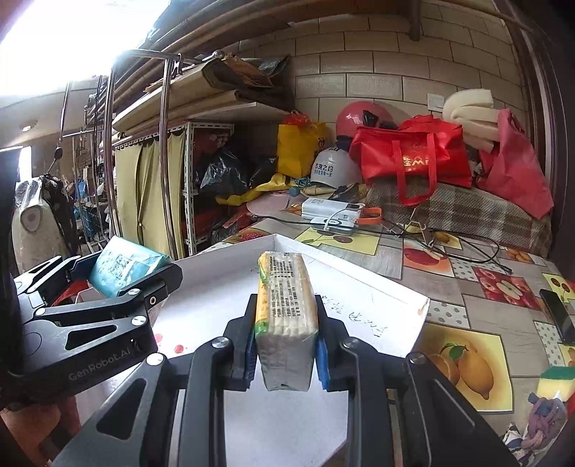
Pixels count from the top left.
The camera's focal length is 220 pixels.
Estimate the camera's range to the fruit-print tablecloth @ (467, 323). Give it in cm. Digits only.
19.7

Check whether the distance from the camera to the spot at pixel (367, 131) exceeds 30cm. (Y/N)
Y.

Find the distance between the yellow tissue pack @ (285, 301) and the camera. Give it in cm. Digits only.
9.9

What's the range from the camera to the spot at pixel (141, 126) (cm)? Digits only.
94.5

